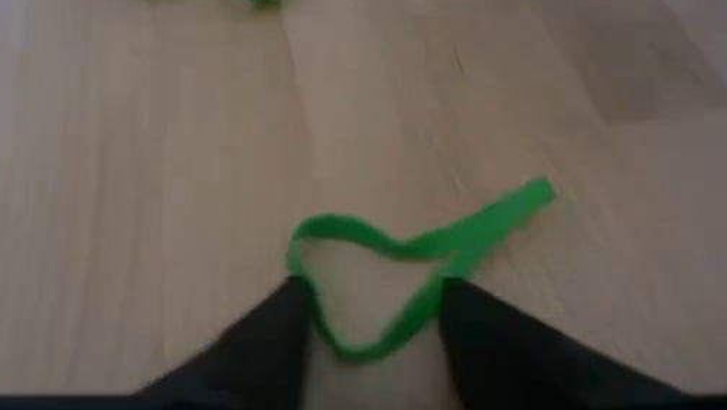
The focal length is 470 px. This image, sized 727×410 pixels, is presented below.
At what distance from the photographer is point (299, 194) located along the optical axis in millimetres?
113

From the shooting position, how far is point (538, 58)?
135mm

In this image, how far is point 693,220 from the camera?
0.343 ft

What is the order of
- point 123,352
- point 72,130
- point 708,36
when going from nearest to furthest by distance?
point 123,352 < point 72,130 < point 708,36

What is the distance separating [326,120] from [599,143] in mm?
67

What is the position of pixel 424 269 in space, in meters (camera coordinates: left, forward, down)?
(-0.013, 0.105, 0.014)

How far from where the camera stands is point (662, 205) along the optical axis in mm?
106

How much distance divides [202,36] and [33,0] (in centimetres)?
6.0

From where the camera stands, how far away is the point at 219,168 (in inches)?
4.56

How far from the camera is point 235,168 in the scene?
116 millimetres

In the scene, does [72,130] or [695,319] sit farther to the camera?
[72,130]

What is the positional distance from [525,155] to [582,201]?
1.6 centimetres

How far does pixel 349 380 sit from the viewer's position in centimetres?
9.3

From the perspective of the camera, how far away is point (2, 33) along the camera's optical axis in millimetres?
137

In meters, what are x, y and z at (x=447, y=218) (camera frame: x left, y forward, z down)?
(-0.019, 0.111, 0.003)

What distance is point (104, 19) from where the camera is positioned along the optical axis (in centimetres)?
14.0

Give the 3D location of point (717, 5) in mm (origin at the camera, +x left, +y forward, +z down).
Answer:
(-107, 148, -61)

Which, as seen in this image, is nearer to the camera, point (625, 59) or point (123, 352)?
point (123, 352)

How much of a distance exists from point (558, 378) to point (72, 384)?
0.296 ft

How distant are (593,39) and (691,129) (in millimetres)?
40

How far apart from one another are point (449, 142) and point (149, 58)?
8.9 cm

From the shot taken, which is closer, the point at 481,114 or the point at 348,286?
the point at 348,286

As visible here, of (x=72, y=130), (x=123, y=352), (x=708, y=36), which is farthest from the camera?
(x=708, y=36)
